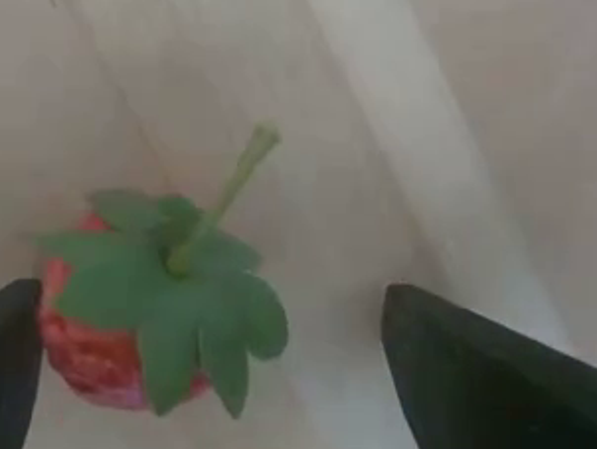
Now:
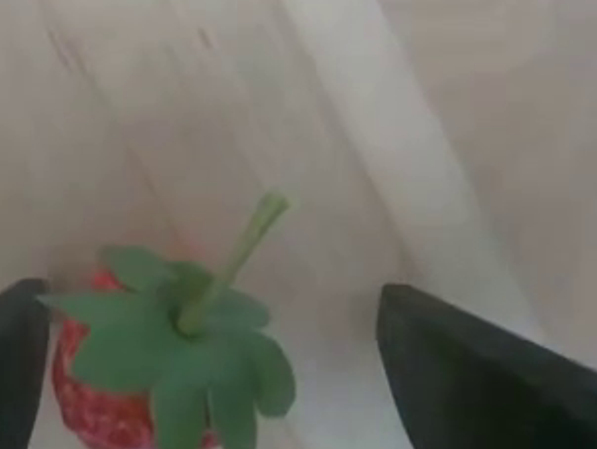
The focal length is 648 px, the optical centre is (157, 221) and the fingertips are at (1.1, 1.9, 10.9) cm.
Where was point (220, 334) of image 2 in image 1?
[210, 275]
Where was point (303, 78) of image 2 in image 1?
[303, 24]
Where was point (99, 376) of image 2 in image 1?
[85, 315]
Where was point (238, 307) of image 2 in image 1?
[228, 248]
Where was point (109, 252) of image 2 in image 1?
[97, 196]
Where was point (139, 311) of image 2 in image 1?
[126, 251]
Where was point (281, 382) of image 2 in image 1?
[273, 324]
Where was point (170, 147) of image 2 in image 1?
[164, 94]
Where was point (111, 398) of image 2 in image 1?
[97, 337]
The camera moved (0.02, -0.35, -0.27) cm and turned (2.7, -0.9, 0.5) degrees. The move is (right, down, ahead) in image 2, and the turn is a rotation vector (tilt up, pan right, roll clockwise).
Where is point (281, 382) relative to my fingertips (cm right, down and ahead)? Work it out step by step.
Same point in image 1: (273, 324)
Lens distortion: small, but the shift is too small to rely on once the turn is undone
Estimated depth ≈ 9.6 cm
Right of the camera = (x - centre x) × depth / focal length = (281 - 157) × 9.6 / 648 = 1.8 cm
Down from the camera = (y - centre y) × depth / focal length = (382 - 221) × 9.6 / 648 = 2.4 cm
From the fingertips = (right, down, depth) - fingertips = (1.8, 2.4, 9.6) - (1.1, 1.9, 10.9) = (0.7, 0.5, -1.3) cm
Would closing now pinch that exact spot? yes
